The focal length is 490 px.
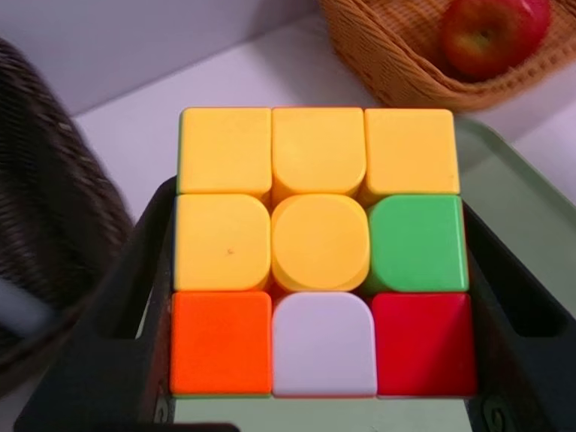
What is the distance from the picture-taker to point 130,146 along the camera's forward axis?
367 millimetres

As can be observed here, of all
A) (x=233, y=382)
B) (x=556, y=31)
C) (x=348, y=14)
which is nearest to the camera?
(x=233, y=382)

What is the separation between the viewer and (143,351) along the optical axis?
3.11 inches

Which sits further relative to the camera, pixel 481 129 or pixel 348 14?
pixel 481 129

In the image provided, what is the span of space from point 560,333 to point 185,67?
378 millimetres

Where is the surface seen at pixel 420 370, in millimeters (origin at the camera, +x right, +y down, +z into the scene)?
(24, 28, 91)

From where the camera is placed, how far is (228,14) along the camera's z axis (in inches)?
15.36

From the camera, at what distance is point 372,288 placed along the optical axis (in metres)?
0.10

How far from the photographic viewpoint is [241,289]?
93mm

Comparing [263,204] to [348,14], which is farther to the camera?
[348,14]

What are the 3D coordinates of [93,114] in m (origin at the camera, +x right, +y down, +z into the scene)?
(-0.155, -0.081, 0.377)

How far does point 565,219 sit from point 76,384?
390mm

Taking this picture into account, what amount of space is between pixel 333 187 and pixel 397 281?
0.02m

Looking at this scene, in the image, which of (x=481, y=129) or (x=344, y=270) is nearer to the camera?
(x=344, y=270)

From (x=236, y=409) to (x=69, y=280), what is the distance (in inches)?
5.25

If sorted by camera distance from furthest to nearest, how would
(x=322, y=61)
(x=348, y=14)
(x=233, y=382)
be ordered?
(x=322, y=61), (x=348, y=14), (x=233, y=382)

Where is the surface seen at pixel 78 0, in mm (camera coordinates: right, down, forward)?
(-134, -138, 299)

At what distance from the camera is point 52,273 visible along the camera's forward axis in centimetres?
30.6

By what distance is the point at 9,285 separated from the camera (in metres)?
0.28

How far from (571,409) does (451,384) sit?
0.071ft

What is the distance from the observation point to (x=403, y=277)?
95 millimetres

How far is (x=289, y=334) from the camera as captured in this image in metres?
0.09
